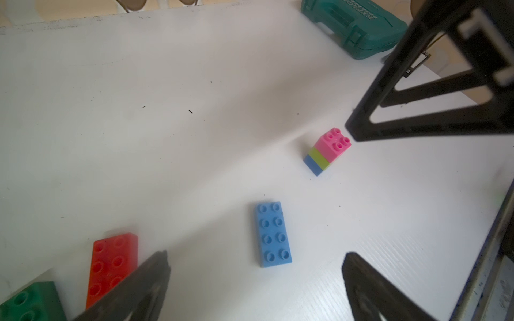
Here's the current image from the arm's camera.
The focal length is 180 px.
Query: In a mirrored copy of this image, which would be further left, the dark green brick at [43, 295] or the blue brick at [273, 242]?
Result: the blue brick
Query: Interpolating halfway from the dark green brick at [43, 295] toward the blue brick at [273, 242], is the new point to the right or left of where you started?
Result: right
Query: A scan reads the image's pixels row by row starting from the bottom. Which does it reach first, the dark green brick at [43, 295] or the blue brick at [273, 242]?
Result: the dark green brick
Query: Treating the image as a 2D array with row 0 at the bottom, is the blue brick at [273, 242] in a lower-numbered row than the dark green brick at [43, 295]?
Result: no
